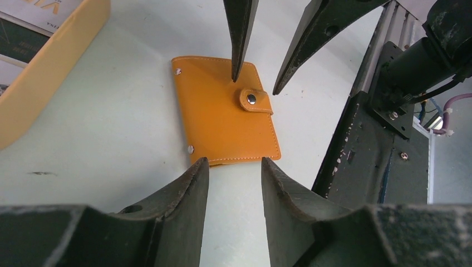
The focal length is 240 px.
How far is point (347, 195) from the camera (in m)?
0.231
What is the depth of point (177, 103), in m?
0.204
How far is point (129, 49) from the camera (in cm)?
21.2
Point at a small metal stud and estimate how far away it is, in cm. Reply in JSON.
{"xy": [251, 97], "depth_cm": 20.9}
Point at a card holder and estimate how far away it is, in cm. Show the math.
Position in the image: (226, 112)
Edges: (181, 116), (269, 100)
Size in pixels = sqrt((269 - 181)^2 + (116 - 100)^2) = 89 px
True size ≈ 8.0 cm
Distance from the camera = focal length * true size / size in pixels = 240 * 8.0 / 89 = 21.6 cm
